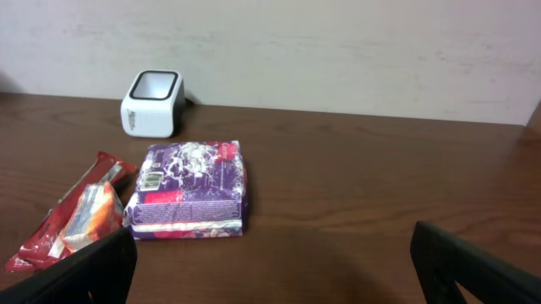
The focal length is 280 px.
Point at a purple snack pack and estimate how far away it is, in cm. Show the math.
Pixel: (188, 201)
Edges: (135, 191), (244, 189)
Apparent span = √((244 − 135)² + (191 − 189)²) = 109 px
True span ≈ 11.0 cm
Distance = focal length × true span / apparent span = 280 × 11.0 / 109 = 28.3 cm
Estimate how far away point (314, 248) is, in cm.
29.2
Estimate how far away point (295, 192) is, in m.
0.370
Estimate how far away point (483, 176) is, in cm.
42.3
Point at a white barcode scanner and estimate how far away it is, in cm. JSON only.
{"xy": [153, 102], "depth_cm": 45.4}
